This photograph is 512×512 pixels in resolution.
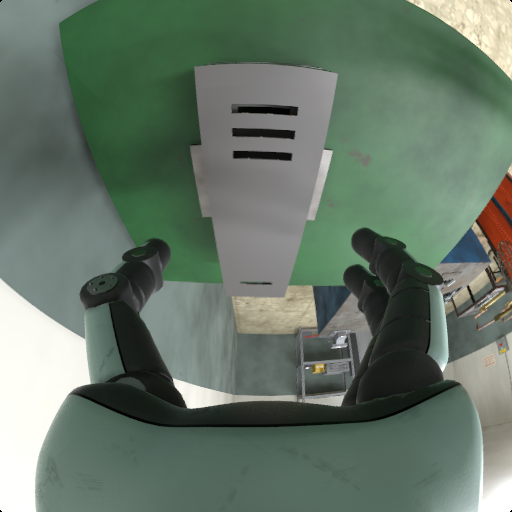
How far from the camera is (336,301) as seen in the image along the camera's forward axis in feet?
4.512

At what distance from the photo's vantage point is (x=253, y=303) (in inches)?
108.82

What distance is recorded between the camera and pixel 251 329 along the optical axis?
362.9cm

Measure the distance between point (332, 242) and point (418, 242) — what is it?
0.184m

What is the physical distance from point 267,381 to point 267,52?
3.924 metres

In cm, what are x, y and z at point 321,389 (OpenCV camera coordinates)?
(114.1, 232.5, 317.8)

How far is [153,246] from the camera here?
0.136 meters

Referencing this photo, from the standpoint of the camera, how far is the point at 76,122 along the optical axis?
195 millimetres

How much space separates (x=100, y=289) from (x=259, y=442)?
0.299 ft

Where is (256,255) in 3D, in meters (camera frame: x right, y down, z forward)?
(0.001, -0.001, 0.244)

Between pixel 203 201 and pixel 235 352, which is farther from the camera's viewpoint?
pixel 235 352

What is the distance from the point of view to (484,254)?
36.78 inches

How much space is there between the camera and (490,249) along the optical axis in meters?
1.576

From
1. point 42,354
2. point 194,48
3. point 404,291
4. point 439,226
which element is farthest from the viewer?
point 439,226

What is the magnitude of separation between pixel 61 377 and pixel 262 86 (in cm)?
39.7

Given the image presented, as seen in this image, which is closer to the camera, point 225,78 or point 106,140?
point 225,78

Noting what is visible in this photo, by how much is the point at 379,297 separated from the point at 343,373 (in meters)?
4.134

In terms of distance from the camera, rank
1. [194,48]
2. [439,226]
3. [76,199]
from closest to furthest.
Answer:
[194,48], [76,199], [439,226]

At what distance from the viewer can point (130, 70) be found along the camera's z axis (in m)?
0.136

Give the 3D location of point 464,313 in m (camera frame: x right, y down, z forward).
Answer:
(2.267, 0.625, 1.529)

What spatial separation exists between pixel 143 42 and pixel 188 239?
29.0cm

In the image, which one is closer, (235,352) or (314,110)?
(314,110)

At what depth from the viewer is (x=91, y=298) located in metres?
0.074
